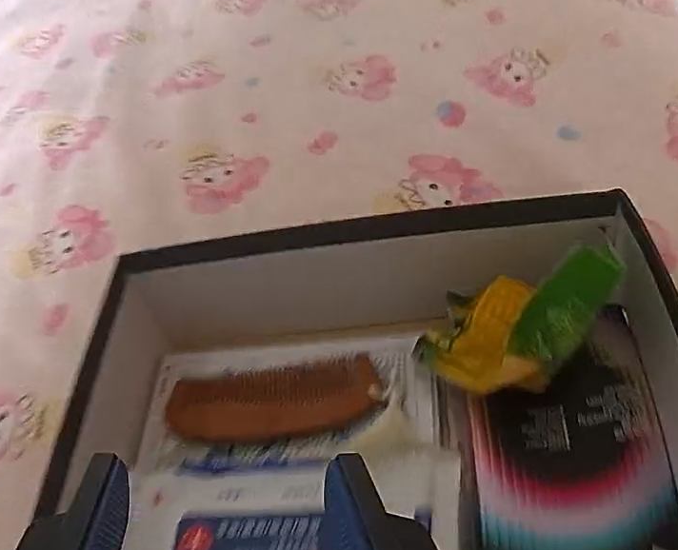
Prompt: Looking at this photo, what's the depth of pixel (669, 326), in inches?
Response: about 9.9 inches

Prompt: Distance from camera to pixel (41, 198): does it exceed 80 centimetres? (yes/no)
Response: no

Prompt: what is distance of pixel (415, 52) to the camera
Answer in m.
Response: about 0.598 metres

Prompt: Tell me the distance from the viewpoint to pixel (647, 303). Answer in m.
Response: about 0.281 metres

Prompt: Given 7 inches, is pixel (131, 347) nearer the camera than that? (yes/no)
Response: no

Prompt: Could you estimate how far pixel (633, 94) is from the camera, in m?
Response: about 0.434 metres

